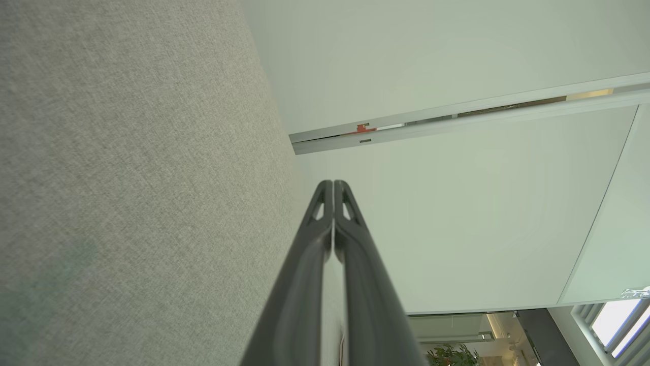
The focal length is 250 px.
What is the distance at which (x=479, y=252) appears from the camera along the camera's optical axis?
0.94 m

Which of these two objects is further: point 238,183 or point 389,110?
point 389,110

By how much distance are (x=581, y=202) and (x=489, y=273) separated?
16.58 inches

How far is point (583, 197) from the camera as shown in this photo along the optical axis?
772 millimetres

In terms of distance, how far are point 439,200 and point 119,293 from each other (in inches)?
33.98

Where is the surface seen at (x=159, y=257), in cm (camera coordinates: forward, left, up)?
(16.4, 11.1, -5.6)

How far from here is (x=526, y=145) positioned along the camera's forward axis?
0.71m

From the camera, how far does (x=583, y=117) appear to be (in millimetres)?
645

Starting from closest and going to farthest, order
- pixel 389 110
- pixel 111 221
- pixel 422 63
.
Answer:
pixel 111 221, pixel 422 63, pixel 389 110

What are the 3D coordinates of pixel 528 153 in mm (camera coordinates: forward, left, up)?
(718, -605, 61)

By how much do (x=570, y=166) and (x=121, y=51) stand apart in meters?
1.05

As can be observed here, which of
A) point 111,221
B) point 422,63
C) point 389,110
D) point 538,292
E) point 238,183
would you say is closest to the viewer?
point 111,221

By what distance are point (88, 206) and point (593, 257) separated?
4.647ft

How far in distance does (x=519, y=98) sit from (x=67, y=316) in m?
0.87

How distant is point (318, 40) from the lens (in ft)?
2.03

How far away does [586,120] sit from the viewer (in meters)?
0.65

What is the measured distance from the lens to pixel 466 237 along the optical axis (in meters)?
0.91

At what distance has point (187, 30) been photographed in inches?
8.56

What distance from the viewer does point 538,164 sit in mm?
731

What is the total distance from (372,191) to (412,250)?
1.084ft

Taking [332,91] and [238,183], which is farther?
[332,91]

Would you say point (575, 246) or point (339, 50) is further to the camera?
point (575, 246)

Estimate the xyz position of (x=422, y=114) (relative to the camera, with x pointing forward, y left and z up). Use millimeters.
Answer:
(690, -274, 168)
